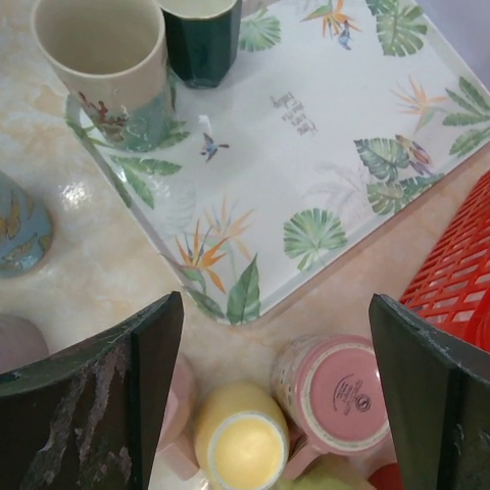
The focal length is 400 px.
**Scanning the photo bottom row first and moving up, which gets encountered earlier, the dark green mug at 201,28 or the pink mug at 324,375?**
The pink mug

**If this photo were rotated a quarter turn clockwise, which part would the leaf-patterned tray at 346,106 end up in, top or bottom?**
Bottom

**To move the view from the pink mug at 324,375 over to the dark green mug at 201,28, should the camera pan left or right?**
Left

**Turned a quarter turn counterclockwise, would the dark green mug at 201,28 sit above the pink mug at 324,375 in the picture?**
No

